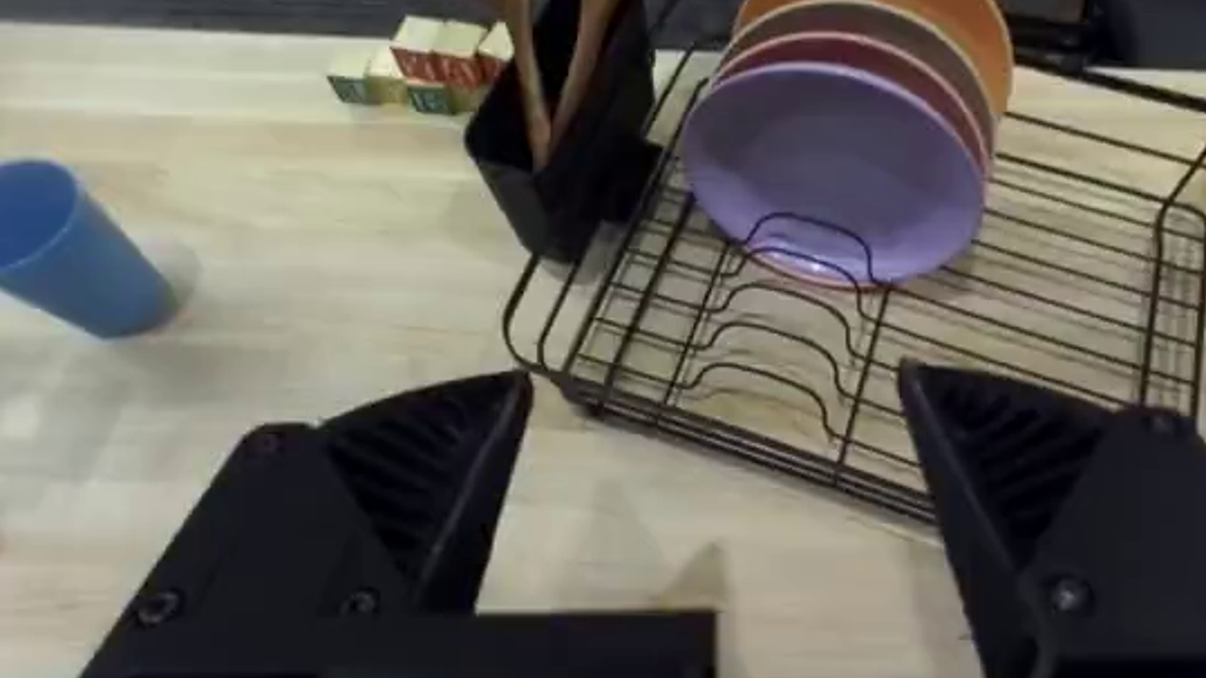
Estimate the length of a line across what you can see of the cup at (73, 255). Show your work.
True size ≈ 7.3 cm
Edge pixels: (47, 311), (99, 203)
Size in the image = √((99 - 47)² + (311 - 203)²) = 120 px
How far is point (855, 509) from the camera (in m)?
0.479
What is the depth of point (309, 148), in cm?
60.3
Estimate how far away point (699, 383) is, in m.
0.515
